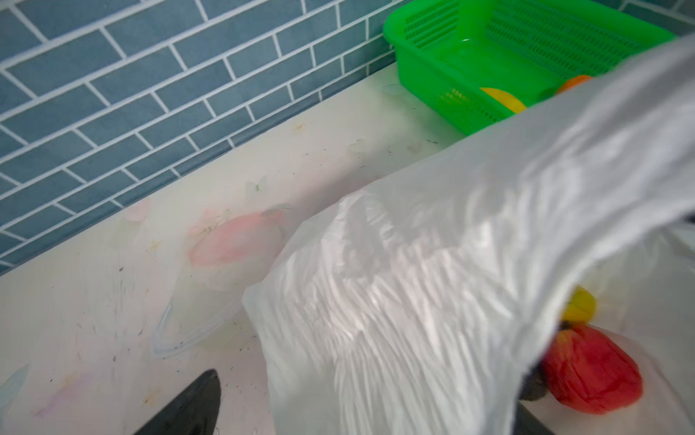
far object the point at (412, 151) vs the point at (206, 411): the point at (412, 151)
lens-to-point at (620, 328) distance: 274 millimeters
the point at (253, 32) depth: 397 millimeters
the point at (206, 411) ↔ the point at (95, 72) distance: 473 millimeters
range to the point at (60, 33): 300 millimeters
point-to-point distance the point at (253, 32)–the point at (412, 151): 321 millimeters
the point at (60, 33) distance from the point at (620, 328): 738 millimeters
